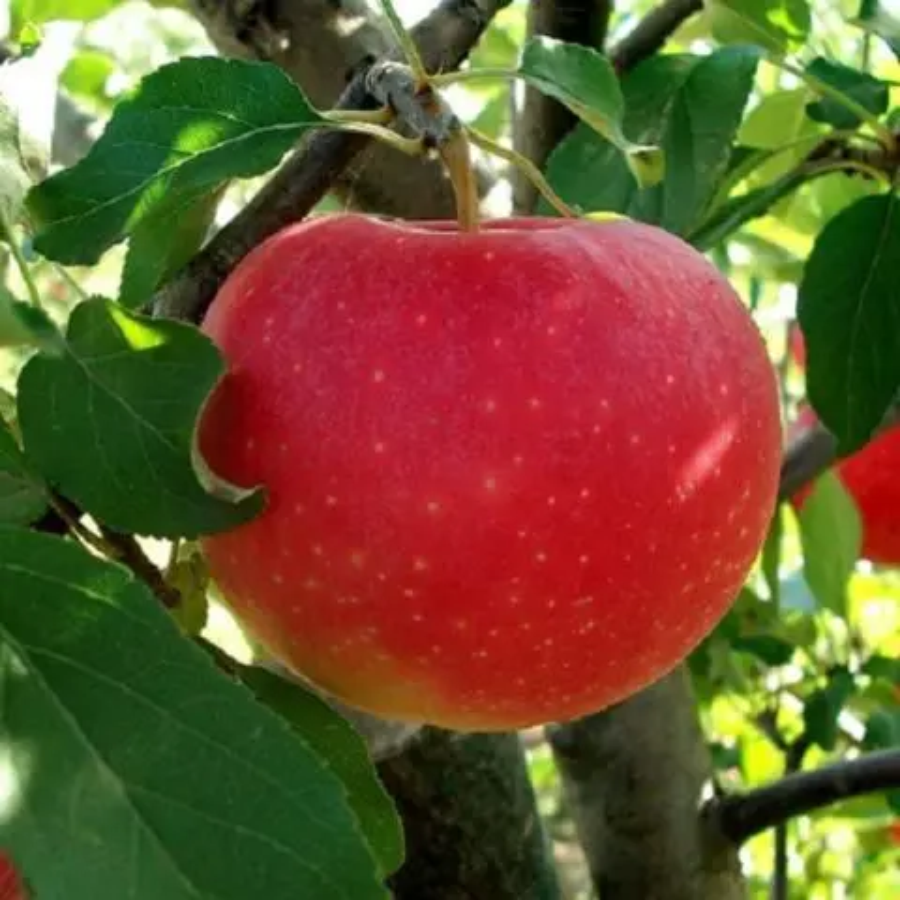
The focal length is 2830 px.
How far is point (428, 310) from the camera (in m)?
0.39
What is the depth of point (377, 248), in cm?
40.6
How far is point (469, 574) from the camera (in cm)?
39.4
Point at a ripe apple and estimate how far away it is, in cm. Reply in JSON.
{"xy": [486, 458], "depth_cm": 39.1}
